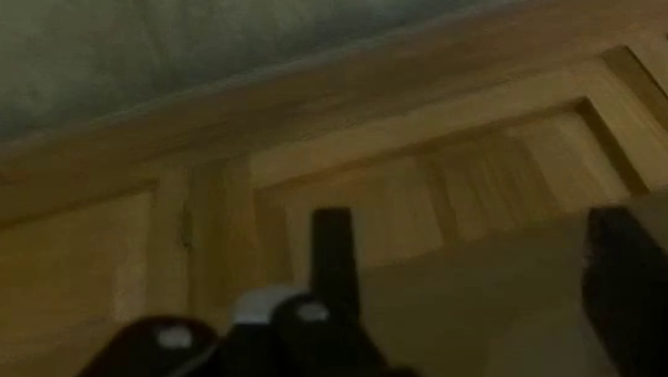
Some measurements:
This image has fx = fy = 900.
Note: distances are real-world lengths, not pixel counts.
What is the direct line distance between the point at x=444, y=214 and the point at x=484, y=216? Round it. About 3 cm, straight-line.
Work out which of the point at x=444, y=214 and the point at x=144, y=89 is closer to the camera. The point at x=444, y=214 is nearer.
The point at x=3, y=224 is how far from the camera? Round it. Roughly 75 cm.
